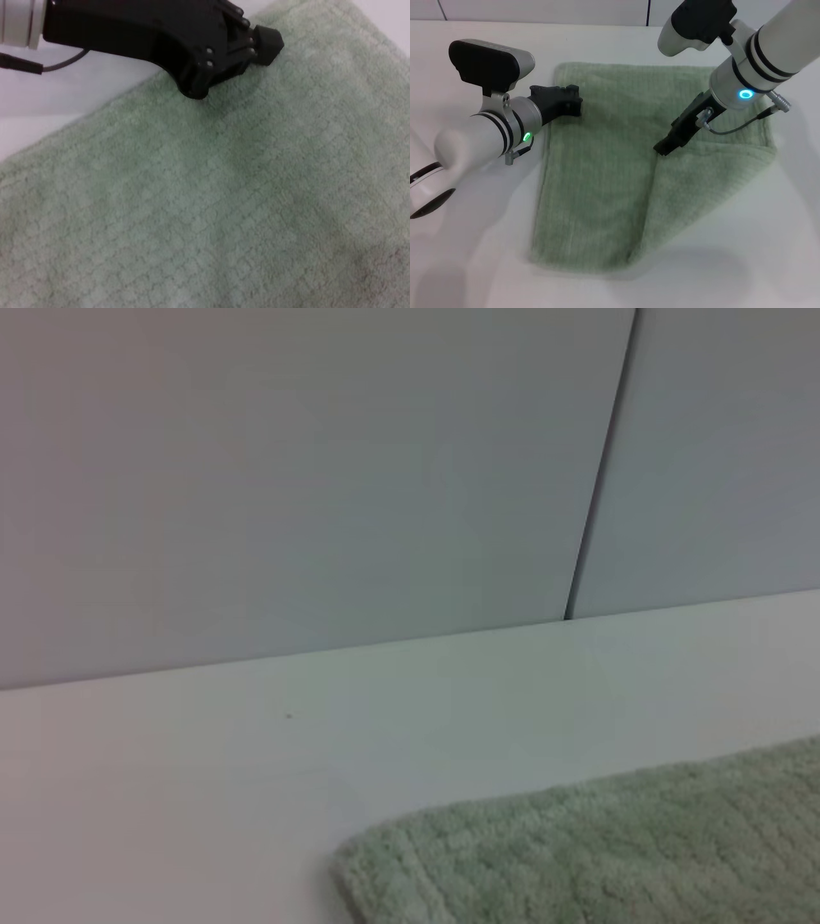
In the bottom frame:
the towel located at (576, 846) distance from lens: 8.9 in
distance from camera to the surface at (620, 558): 14.8 in
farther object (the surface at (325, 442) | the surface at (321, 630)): the surface at (321, 630)
